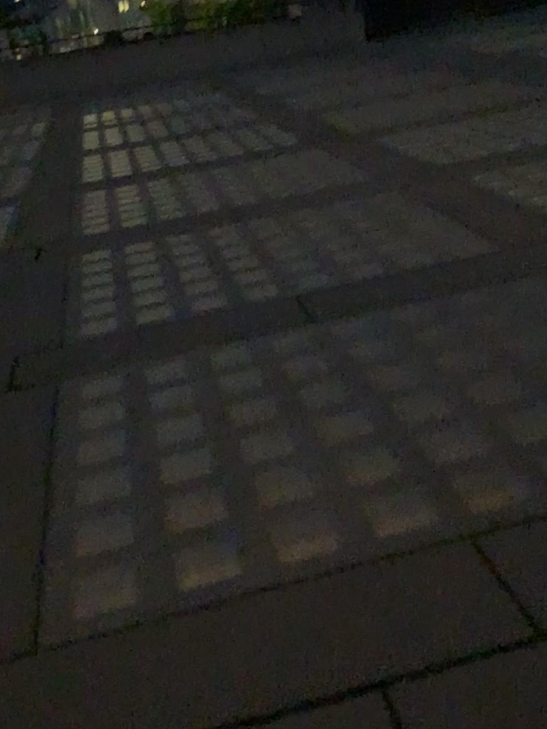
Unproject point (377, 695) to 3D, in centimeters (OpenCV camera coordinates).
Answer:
(22, 68, 189)

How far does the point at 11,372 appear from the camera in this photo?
3.92m

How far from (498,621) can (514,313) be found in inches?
75.0

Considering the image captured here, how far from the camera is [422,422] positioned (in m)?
2.97

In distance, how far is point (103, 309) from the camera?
14.8ft

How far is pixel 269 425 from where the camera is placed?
3.10 metres

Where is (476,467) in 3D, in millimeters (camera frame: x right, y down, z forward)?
(605, 305, 2654)

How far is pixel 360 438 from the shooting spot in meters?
2.93

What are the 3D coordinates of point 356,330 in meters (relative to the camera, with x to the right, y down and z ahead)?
(0.36, -0.15, 3.79)

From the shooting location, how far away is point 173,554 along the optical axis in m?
2.48

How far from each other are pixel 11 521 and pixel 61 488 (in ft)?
0.67

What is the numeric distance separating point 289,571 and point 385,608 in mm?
295

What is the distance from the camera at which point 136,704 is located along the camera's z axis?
1.98 m

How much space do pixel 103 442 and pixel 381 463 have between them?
102cm

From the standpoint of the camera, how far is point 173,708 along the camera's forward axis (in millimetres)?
1950

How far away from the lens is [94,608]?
231 centimetres
